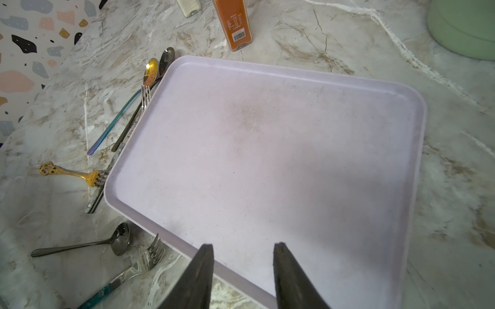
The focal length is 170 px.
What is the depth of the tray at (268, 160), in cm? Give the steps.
True span: about 39.0 cm
Edge pixels: (114, 166), (413, 206)
Span in pixels = sqrt((413 - 114)^2 + (206 - 166)^2) = 302 px
Distance = focal length * true span / span in pixels = 170 * 39.0 / 302 = 22.0 cm
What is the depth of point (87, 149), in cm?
32.8
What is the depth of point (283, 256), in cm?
8.1
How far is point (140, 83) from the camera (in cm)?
35.1
